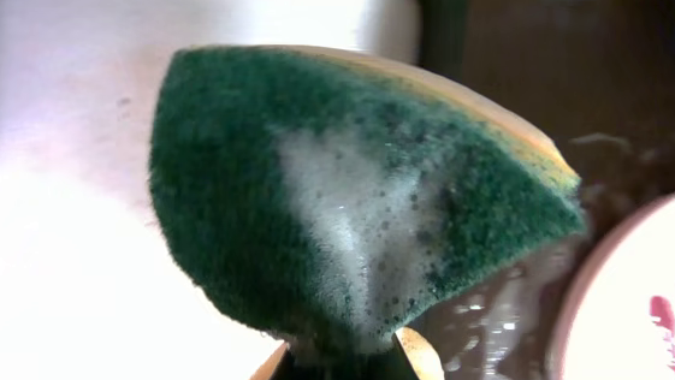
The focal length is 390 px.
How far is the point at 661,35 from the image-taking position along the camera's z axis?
20.0 centimetres

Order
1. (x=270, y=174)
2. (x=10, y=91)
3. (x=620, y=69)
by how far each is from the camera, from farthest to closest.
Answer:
(x=620, y=69) > (x=10, y=91) > (x=270, y=174)

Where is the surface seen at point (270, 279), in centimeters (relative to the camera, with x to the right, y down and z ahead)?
(-1.2, 1.6, 7.1)

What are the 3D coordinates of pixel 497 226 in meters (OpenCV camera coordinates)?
(0.029, 0.007, 0.071)

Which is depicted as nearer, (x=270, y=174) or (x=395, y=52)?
(x=270, y=174)

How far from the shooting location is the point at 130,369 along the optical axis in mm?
162

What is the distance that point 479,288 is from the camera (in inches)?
7.59

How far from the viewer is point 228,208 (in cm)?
7.1

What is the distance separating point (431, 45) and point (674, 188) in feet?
0.52

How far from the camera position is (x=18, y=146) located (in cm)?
15.0

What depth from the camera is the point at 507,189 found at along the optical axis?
70mm

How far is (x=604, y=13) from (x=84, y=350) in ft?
0.94

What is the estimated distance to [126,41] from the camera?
0.15 meters

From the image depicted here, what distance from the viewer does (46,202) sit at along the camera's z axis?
0.15 meters

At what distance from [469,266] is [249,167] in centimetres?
4.4

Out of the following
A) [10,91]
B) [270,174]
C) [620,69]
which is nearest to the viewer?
[270,174]

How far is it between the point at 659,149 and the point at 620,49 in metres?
0.06

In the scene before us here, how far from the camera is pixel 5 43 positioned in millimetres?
148

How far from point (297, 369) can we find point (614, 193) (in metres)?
0.21

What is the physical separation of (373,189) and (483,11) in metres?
0.16

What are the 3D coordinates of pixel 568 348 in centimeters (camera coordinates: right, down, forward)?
(12.3, 8.4, 20.4)

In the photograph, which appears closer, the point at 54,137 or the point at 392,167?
the point at 392,167

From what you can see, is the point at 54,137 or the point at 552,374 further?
the point at 552,374
